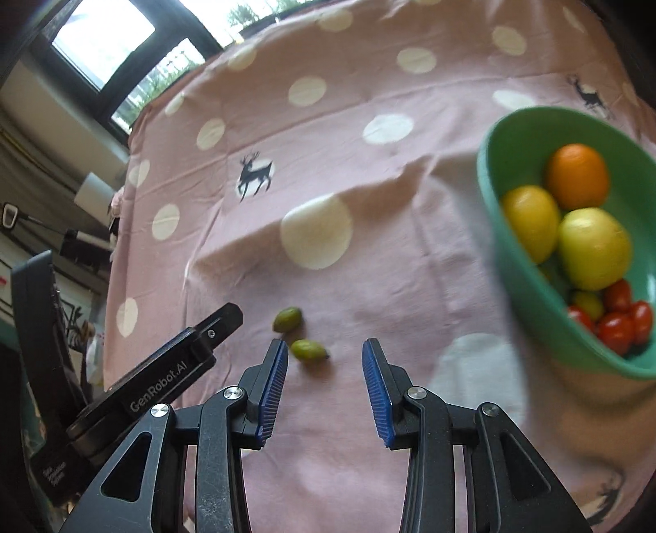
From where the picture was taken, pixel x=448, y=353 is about 14 centimetres away.
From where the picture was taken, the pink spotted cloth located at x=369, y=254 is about 20 centimetres away.
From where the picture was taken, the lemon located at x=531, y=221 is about 11 centimetres away.
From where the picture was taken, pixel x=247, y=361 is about 22 centimetres away.
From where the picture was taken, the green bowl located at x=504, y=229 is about 9 centimetres away.
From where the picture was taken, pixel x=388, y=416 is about 7 centimetres away.
